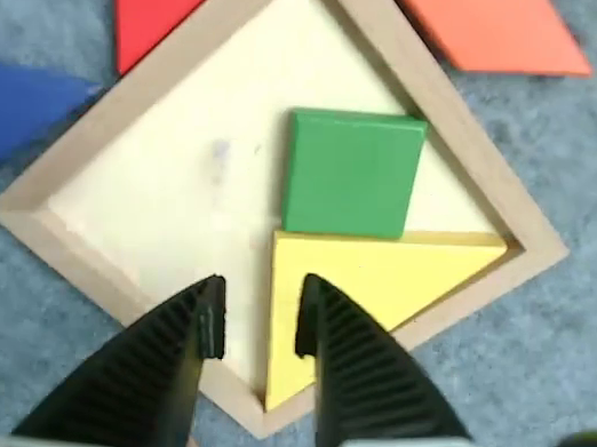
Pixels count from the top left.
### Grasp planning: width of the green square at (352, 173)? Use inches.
About 1.4 in

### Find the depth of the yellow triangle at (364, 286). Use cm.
About 15.7 cm

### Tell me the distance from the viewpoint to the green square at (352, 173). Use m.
About 0.141 m

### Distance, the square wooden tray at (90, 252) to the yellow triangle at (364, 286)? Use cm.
About 8.4 cm

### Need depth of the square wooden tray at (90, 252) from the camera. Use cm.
About 15.8 cm

